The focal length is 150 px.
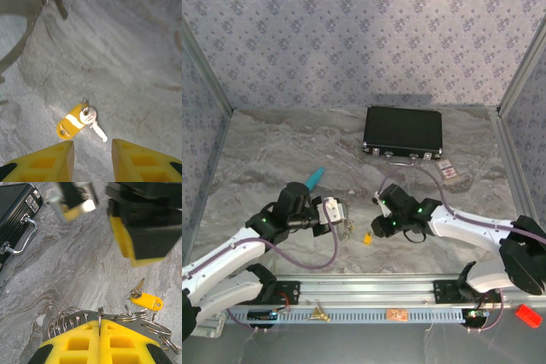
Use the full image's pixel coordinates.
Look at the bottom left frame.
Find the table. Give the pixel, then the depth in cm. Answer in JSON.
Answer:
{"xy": [87, 265], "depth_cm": 29.4}

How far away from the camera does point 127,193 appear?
135 mm

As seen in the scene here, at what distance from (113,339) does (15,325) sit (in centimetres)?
26.6

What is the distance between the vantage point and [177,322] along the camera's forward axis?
19.9cm

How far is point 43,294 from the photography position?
293mm

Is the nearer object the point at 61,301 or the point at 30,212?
the point at 61,301

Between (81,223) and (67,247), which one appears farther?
(81,223)

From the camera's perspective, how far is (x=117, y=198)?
0.466 feet

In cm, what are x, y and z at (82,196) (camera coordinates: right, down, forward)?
(-0.7, -6.1, 11.8)

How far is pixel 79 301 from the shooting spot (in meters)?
0.26

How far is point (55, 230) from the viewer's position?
1.229ft

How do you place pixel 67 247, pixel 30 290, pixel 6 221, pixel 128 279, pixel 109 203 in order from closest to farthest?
pixel 109 203 → pixel 128 279 → pixel 30 290 → pixel 67 247 → pixel 6 221

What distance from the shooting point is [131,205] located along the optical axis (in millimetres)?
122

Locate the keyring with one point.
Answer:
(81, 315)

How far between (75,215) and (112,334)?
9.8 centimetres

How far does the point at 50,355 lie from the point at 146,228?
122 millimetres

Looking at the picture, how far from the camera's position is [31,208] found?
409 millimetres

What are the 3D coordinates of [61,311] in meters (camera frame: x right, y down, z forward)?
(-0.052, 0.067, 0.264)

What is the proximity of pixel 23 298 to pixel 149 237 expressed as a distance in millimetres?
267
